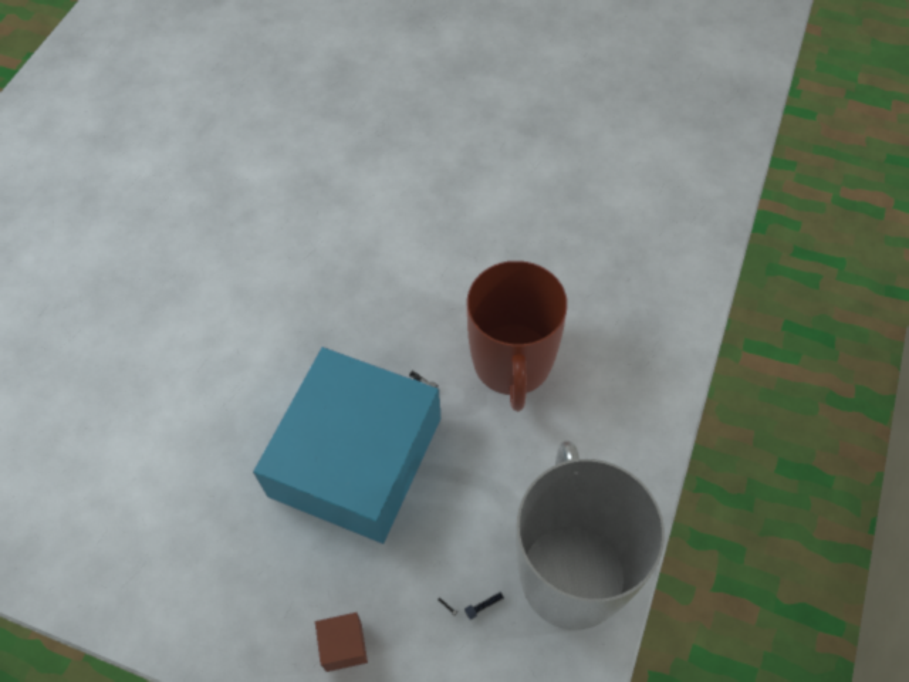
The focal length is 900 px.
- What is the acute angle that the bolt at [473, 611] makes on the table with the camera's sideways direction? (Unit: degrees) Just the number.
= 28
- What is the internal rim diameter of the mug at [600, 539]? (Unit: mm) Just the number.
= 86
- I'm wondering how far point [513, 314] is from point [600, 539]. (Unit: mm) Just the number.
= 193
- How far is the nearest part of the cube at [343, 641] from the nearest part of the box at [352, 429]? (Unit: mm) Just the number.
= 56
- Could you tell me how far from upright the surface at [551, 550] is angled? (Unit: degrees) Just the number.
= 90
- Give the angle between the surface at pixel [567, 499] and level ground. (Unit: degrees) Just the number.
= 86
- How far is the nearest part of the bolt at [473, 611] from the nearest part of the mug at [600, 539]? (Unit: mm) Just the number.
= 14
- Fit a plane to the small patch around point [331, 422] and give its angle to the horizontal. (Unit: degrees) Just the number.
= 0
